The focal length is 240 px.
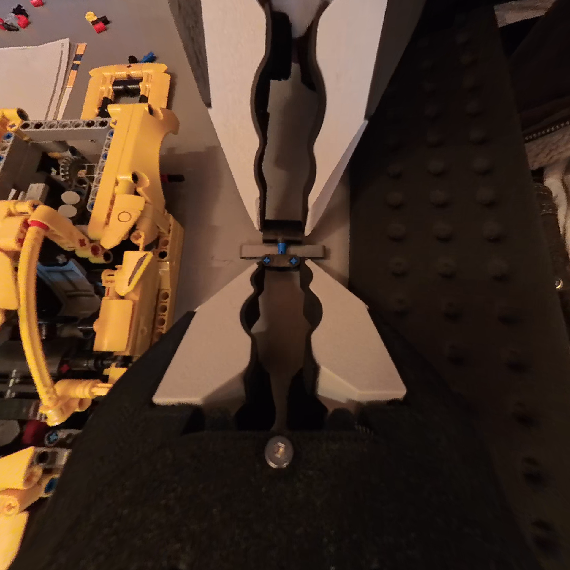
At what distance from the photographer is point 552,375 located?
10.7cm

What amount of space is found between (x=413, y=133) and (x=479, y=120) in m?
0.039

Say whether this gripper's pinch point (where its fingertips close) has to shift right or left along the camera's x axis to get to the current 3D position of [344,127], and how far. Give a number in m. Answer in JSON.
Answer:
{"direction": "right", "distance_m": 0.027}

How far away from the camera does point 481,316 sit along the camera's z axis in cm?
11.8

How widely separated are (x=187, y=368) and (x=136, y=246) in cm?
10.0

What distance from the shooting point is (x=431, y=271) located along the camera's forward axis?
0.128 m

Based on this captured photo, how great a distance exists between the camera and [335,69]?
0.319ft

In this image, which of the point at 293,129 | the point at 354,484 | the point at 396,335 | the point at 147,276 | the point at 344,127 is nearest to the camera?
the point at 354,484

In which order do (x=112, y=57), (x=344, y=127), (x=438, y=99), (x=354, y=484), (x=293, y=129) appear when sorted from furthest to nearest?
1. (x=112, y=57)
2. (x=293, y=129)
3. (x=438, y=99)
4. (x=344, y=127)
5. (x=354, y=484)

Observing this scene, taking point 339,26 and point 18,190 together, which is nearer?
point 339,26

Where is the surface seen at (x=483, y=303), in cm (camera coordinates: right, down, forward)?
(9.9, 0.9, 12.0)

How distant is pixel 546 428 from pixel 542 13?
367 mm

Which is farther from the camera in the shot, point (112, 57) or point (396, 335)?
point (112, 57)

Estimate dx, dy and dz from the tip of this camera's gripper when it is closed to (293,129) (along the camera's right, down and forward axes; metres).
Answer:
(0.007, -0.108, 0.035)

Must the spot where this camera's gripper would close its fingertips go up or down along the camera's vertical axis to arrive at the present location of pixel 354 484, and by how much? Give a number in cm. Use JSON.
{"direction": "down", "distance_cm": 5.2}

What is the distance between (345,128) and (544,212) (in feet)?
0.643

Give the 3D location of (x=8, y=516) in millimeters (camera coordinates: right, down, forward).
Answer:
(-104, 87, 90)

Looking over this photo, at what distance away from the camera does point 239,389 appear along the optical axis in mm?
69

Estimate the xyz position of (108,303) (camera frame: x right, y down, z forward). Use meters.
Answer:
(-0.083, 0.009, 0.113)

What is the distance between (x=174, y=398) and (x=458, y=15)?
0.976 ft

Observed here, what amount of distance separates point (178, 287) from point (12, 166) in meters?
0.116

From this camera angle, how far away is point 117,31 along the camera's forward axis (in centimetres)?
23.2

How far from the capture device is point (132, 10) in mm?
239

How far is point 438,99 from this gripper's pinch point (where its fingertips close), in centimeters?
14.8

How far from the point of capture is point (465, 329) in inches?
4.63

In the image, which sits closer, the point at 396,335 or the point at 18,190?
the point at 396,335

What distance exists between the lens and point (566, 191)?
19.7 cm
